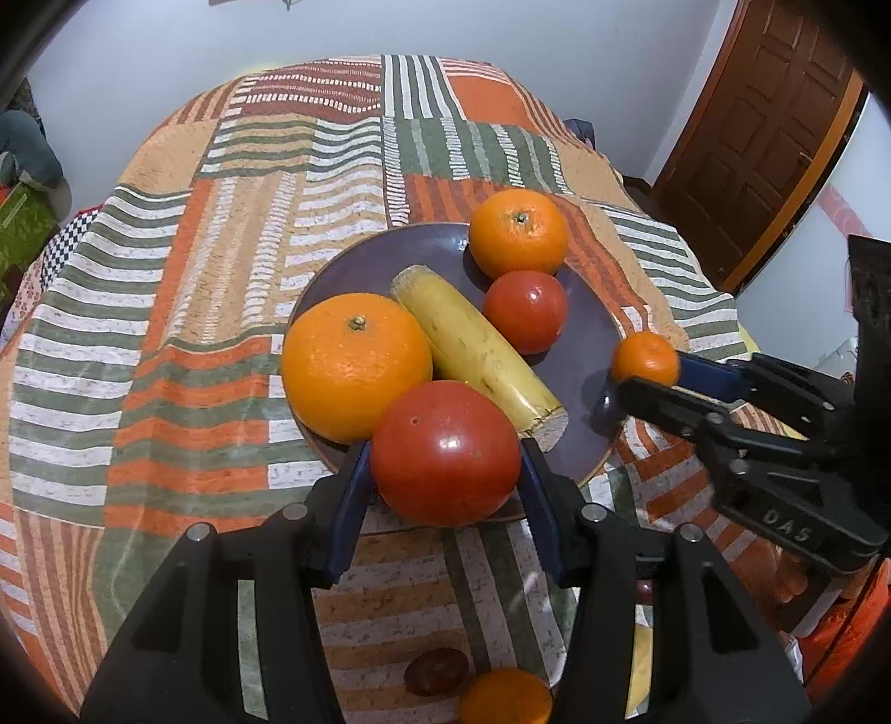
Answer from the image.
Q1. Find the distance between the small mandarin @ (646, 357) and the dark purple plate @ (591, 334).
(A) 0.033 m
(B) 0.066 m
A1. B

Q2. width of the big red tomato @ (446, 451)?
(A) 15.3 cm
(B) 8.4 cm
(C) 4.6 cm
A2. C

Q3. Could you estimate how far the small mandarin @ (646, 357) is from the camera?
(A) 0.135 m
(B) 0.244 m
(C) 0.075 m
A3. A

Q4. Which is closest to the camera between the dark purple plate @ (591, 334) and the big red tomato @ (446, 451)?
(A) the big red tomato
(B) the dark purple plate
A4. A

